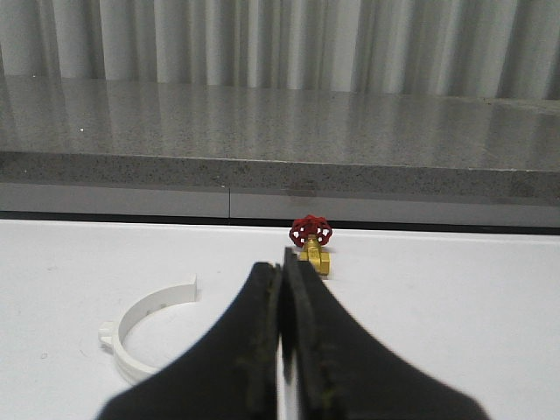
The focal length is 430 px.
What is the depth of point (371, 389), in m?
0.063
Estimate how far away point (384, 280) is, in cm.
48.4
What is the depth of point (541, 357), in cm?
38.0
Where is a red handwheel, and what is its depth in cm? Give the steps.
Location: (311, 225)
Endpoints: (290, 232), (331, 228)
Span in the image = √((331 - 290)² + (232 - 228)²) = 41 px
Physical span ≈ 5.1 cm
Distance = focal length · physical span / span in the image = 430 · 5.1 / 41 = 53.5 cm
